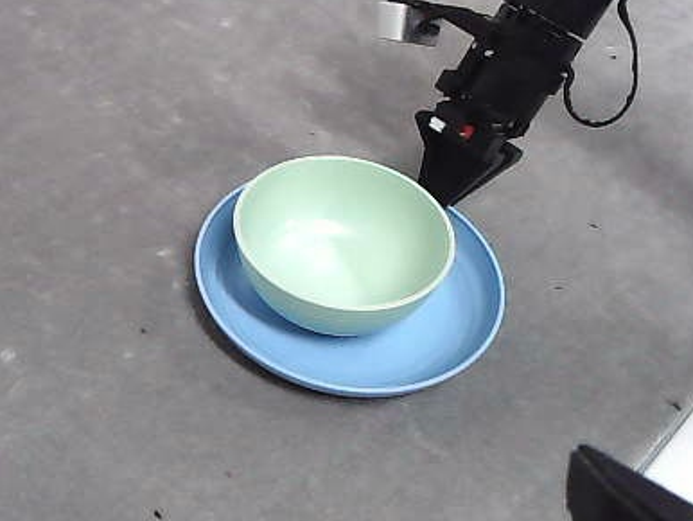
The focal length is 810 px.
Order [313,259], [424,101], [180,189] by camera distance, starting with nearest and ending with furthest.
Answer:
1. [313,259]
2. [180,189]
3. [424,101]

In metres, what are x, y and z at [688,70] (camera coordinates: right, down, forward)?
(0.322, -0.179, 0.814)

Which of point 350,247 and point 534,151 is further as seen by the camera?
point 534,151

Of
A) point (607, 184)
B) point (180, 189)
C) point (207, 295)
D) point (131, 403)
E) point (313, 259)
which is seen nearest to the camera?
point (131, 403)

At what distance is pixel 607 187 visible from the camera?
0.665 metres

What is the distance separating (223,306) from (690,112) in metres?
0.489

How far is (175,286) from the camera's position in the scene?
0.519 metres

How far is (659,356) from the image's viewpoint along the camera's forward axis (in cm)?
54.7

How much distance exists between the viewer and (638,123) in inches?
29.04

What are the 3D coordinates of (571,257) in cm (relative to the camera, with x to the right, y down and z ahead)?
(16.0, -0.2, 60.2)

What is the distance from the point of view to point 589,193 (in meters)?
0.658

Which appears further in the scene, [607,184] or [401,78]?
[401,78]

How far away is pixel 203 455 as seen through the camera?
0.436 m

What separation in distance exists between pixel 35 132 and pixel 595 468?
57.4 cm

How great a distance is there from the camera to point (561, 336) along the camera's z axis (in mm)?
545

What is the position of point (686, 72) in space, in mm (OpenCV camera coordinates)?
(319, -177, 811)

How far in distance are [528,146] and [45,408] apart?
43.9 centimetres

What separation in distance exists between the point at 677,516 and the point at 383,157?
22.15 inches

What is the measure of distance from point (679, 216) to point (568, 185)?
0.085 m

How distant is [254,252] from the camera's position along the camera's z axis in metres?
0.525

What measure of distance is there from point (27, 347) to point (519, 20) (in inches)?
13.87

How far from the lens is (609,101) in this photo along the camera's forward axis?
75.5 cm

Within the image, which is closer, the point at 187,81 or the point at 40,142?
the point at 40,142
